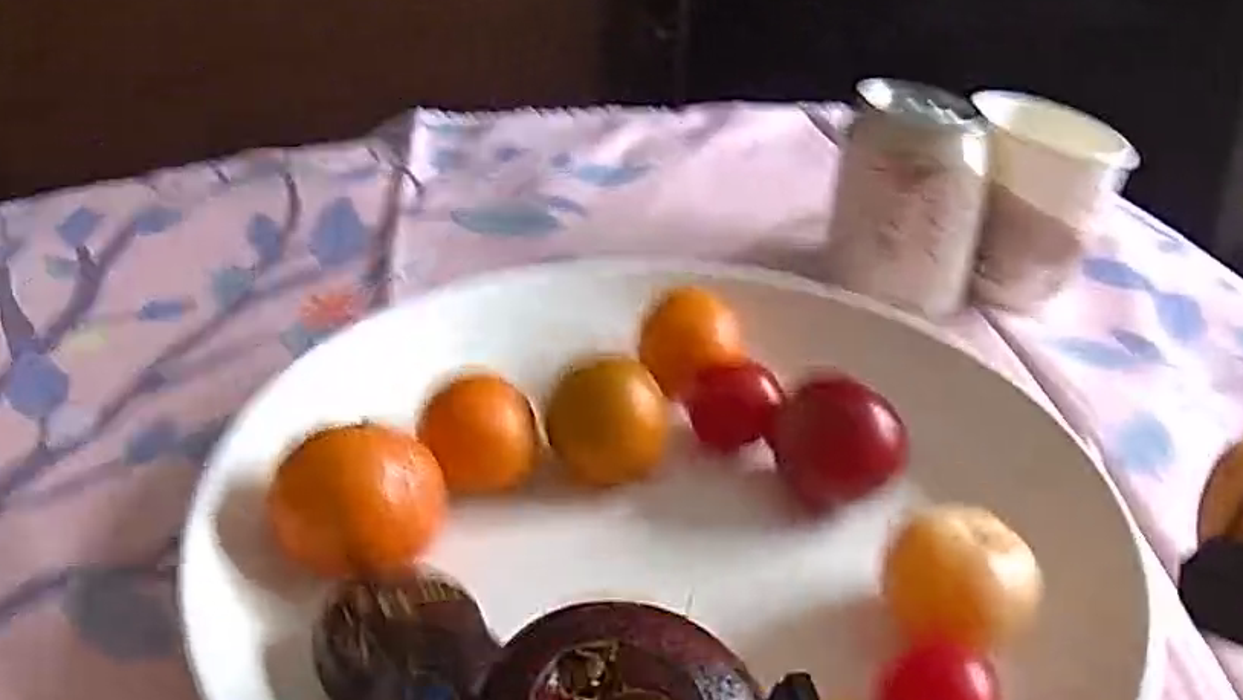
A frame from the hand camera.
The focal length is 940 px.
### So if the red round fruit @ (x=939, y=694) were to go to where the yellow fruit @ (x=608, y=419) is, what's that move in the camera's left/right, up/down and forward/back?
left by 74 mm; up by 65 mm; forward by 68 mm

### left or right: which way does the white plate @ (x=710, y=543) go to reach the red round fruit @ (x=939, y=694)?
right

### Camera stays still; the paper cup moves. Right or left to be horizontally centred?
left

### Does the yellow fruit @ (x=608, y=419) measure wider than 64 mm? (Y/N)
N

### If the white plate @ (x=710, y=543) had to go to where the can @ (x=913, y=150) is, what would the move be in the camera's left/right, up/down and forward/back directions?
right by 89 mm; up by 145 mm; forward by 68 mm

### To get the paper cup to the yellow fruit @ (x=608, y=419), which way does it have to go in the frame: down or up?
down

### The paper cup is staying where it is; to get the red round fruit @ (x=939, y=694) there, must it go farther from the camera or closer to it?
farther

